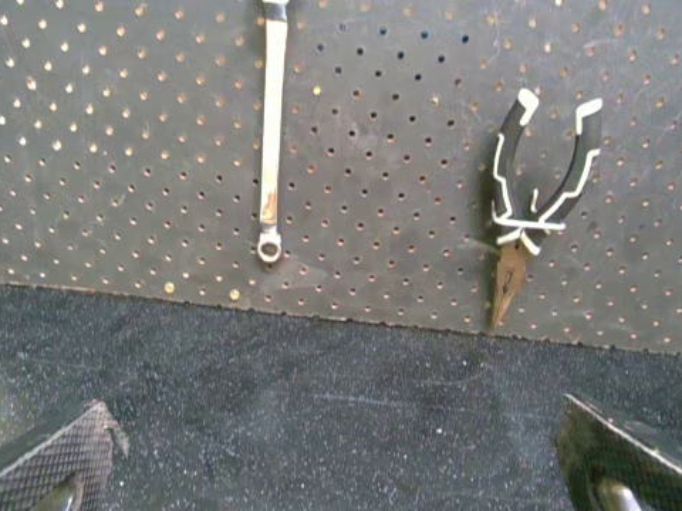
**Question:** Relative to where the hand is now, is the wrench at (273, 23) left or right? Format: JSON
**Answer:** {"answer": "left"}

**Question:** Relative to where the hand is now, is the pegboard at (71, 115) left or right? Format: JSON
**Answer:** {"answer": "left"}

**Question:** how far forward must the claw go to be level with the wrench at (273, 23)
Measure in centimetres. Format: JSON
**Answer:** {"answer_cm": 24.7}

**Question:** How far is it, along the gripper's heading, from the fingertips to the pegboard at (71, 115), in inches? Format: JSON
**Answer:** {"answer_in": 9.7}

